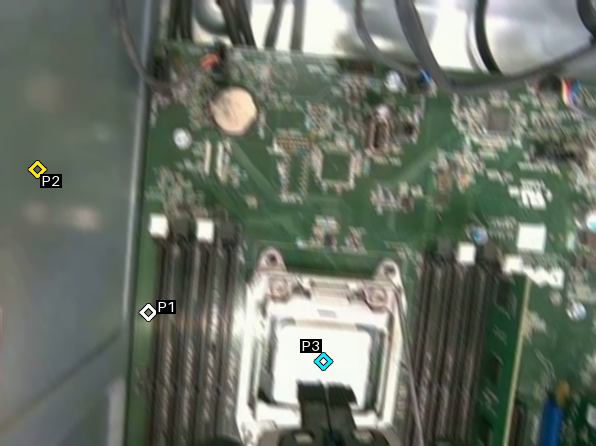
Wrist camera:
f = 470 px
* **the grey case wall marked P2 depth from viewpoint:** 137 millimetres
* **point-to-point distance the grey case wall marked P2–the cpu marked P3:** 147 millimetres
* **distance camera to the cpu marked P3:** 222 millimetres
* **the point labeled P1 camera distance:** 228 millimetres
